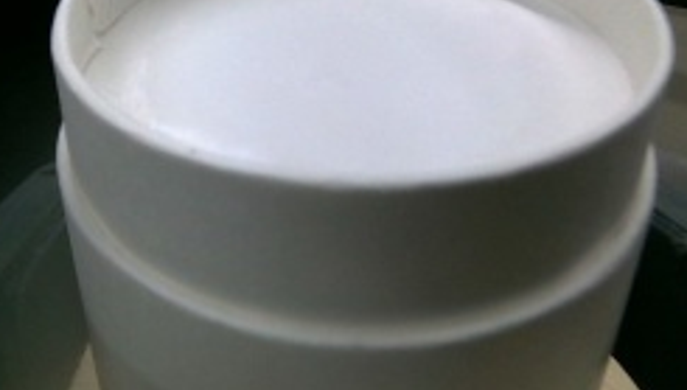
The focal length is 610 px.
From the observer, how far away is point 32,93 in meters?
1.083

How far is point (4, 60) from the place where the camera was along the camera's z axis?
102.5 cm

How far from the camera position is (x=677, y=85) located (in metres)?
1.473

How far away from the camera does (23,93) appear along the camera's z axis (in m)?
1.072
